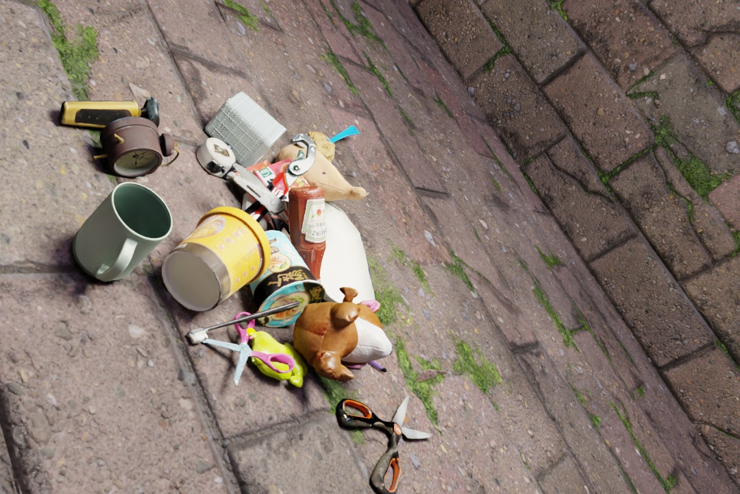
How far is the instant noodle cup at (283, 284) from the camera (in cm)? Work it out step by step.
Edges: (281, 231), (281, 327)
True size across the line of sight ≈ 14.7 cm
Apparent size = 327 - 231 = 96 px
Focal length ≈ 630 px
Distance = focal length · true size / apparent size = 630 · 14.7 / 96 = 96.5 cm
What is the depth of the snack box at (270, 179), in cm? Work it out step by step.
Edges: (266, 160), (266, 229)
True size across the line of sight ≈ 12.0 cm
Apparent size = 229 - 160 = 69 px
Distance = focal length · true size / apparent size = 630 · 12.0 / 69 = 109.6 cm
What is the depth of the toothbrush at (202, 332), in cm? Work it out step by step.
Edges: (188, 339), (299, 302)
True size across the line of sight ≈ 16.2 cm
Apparent size = √((299 - 188)² + (339 - 302)²) = 117 px
Distance = focal length · true size / apparent size = 630 · 16.2 / 117 = 87.2 cm
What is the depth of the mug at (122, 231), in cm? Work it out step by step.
Edges: (158, 194), (83, 270)
True size across the line of sight ≈ 12.8 cm
Apparent size = √((158 - 83)² + (270 - 194)²) = 107 px
Distance = focal length · true size / apparent size = 630 · 12.8 / 107 = 75.4 cm
